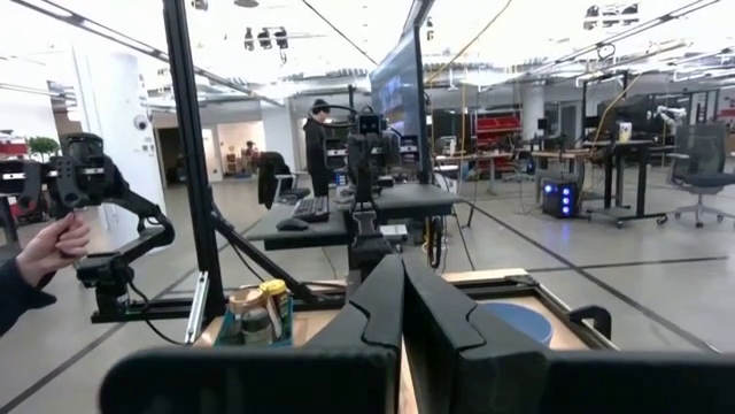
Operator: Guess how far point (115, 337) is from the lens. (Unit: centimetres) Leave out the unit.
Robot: 243.8
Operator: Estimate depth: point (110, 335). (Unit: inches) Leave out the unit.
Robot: 96.7
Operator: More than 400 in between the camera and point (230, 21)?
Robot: No
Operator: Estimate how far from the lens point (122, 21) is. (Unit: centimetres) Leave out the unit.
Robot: 349.2
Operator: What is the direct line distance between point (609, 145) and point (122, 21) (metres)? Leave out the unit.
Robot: 5.205
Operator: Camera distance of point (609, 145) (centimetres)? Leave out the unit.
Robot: 418.5
